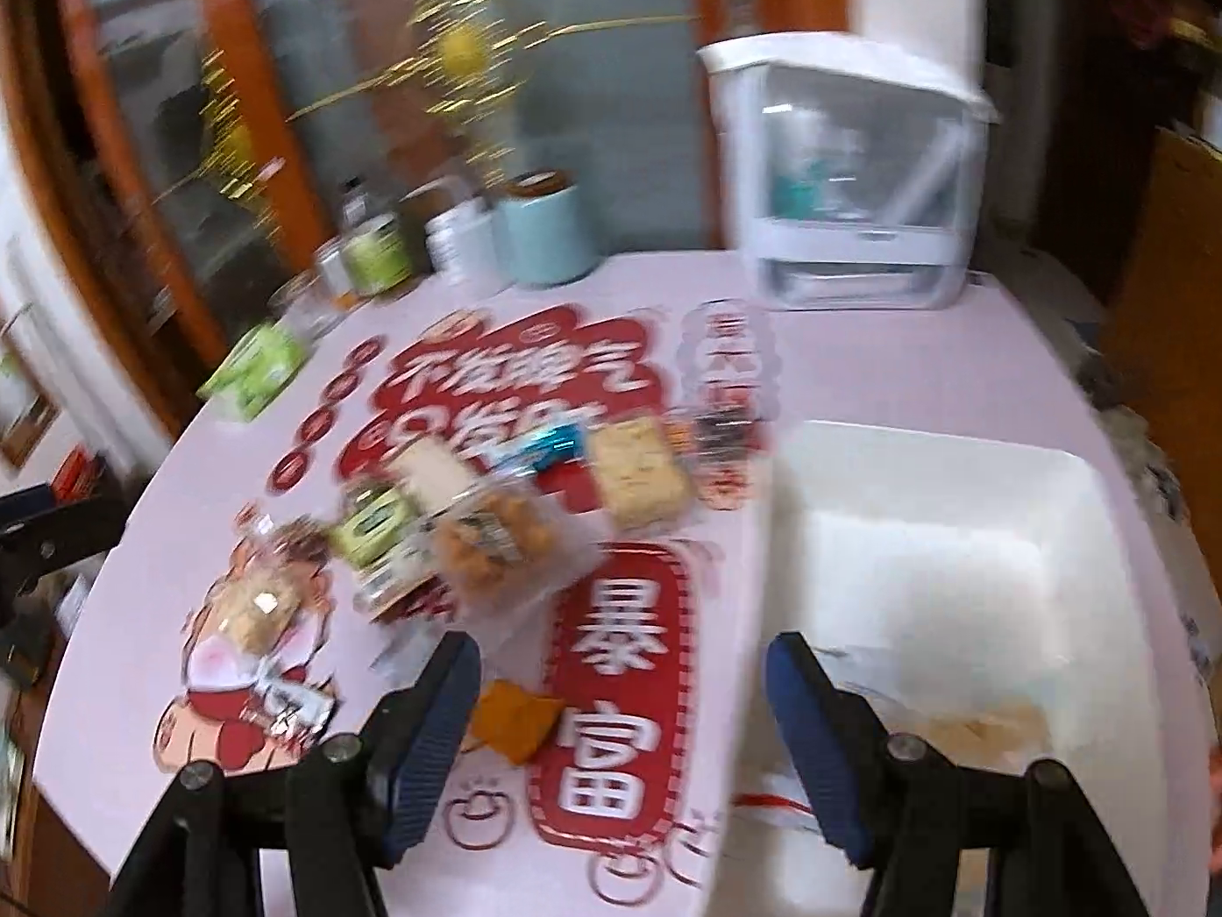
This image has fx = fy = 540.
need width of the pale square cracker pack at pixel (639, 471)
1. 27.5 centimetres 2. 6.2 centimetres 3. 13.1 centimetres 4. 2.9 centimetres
2. 6.2 centimetres
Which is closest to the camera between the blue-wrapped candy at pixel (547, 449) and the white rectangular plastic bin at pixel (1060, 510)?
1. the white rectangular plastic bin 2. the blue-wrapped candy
1. the white rectangular plastic bin
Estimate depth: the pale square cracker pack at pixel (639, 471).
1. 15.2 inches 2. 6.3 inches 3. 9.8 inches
1. 15.2 inches
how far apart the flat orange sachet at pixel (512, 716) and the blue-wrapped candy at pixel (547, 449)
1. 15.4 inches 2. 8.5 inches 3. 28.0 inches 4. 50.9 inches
2. 8.5 inches
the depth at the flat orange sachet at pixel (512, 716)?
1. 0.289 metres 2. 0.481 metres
1. 0.289 metres
